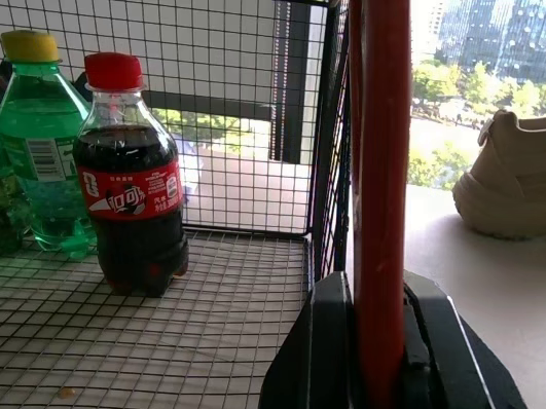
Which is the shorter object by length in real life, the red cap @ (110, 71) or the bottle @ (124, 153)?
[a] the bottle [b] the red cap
b

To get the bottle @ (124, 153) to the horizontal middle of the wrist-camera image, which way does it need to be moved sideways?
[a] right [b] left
a

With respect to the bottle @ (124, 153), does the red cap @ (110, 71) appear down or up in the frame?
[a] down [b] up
b

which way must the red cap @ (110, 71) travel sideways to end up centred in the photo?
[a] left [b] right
b

